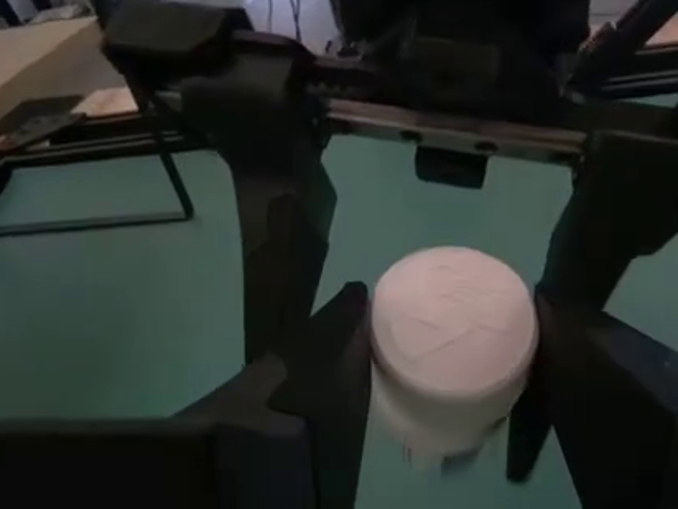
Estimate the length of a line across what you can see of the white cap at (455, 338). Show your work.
Physical size ≈ 4.3 cm
Edge pixels: (455, 247), (455, 453)
Apparent size = 453 - 247 = 206 px
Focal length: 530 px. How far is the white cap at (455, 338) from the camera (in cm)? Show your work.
Depth = focal length * physical size / apparent size = 530 * 4.3 / 206 = 11.1 cm
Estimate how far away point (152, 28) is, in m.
0.13
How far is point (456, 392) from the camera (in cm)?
9.7
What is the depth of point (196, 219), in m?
0.39
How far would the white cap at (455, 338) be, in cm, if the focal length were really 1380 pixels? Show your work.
Depth = focal length * physical size / apparent size = 1380 * 4.3 / 206 = 28.8 cm
